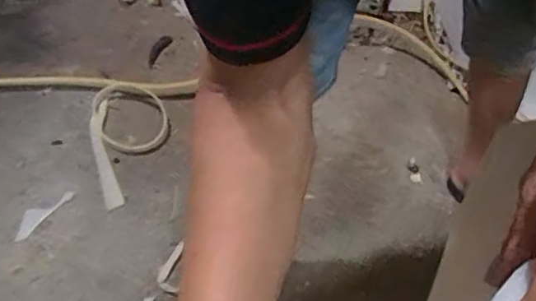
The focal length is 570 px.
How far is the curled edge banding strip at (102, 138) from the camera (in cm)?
125.7
